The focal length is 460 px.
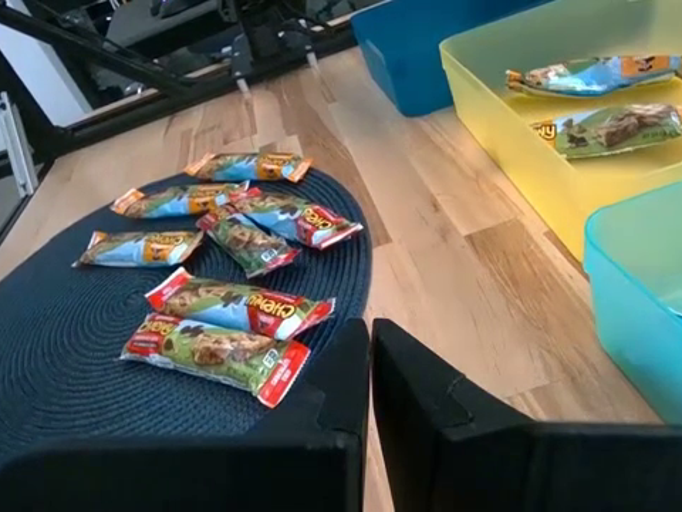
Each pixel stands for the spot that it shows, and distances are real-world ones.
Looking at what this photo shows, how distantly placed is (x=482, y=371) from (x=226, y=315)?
0.15 meters

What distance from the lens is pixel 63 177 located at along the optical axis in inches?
24.36

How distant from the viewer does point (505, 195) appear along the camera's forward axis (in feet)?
1.09

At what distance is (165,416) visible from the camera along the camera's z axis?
258mm

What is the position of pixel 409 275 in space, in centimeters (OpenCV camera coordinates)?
(4.4, 1.2, 29.9)

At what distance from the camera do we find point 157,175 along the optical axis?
20.90 inches

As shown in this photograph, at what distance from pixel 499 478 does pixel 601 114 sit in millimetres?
361

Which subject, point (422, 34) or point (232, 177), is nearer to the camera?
point (232, 177)

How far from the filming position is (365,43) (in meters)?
0.51

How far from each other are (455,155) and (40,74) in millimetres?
3002

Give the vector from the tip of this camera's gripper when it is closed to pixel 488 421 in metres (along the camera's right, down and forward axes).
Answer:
(0.013, 0.002, -0.050)

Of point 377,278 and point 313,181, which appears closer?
point 377,278

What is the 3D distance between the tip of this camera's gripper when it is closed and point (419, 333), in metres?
0.16

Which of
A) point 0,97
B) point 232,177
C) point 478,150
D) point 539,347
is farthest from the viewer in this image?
point 0,97

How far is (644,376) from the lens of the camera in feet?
0.65

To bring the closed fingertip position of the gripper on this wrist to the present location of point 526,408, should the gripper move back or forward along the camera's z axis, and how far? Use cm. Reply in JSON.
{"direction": "forward", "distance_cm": 10.5}

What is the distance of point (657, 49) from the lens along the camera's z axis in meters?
0.41

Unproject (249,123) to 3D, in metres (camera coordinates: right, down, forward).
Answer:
(-0.115, -0.166, 0.569)

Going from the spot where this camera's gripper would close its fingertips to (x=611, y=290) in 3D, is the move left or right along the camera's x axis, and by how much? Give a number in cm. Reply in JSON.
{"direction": "right", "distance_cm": 10.6}

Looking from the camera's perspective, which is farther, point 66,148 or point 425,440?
point 66,148

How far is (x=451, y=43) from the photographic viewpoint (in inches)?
15.74

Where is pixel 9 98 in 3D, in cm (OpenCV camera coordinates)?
(-47.1, -22.3, 62.5)

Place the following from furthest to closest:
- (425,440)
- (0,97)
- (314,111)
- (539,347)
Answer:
(0,97), (314,111), (539,347), (425,440)

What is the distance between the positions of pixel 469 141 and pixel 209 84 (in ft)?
1.47

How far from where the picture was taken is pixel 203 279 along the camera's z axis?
0.33 m

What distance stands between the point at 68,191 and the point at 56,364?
336mm

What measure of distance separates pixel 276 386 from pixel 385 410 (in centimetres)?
17.4
